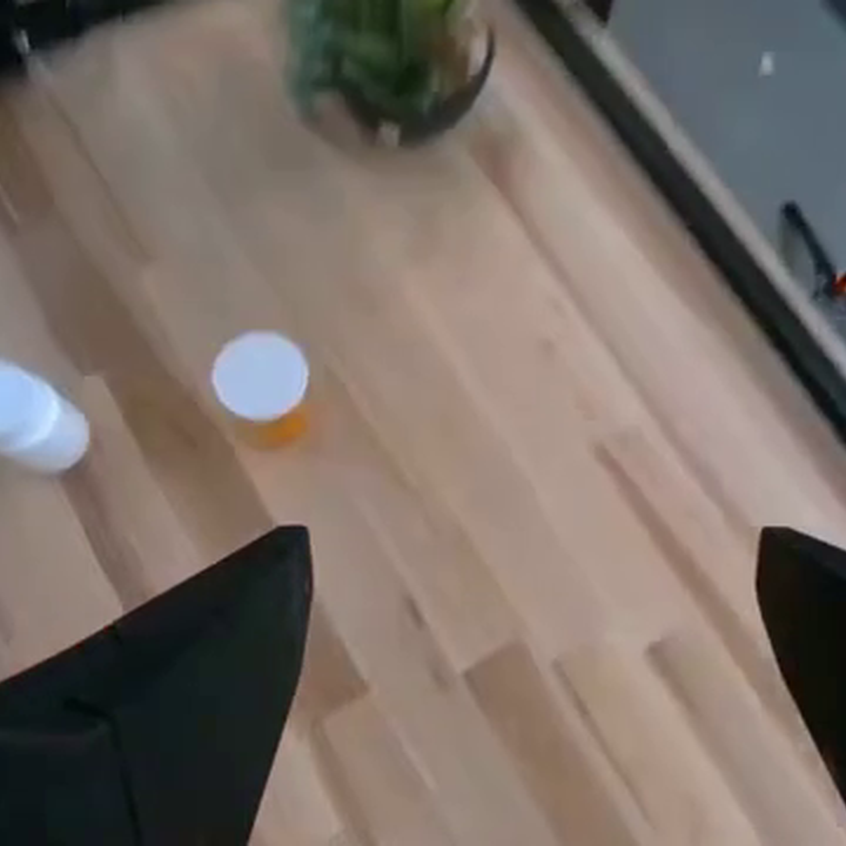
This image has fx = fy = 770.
> Would the bottle seen at 8,407 have to move leftward in the image to sit directly above or below the white cap seen at 259,374?
no
> Between the claim that the bottle seen at 8,407 is further left than the white cap seen at 259,374 and the claim that the white cap seen at 259,374 is further left than the bottle seen at 8,407, which is correct, the first claim or the second claim?
the first claim
